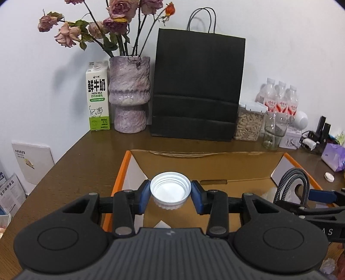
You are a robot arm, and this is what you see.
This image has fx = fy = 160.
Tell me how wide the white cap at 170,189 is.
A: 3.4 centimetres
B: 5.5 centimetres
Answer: A
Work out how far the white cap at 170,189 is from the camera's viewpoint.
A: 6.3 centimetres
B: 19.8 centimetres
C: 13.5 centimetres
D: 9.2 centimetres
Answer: C
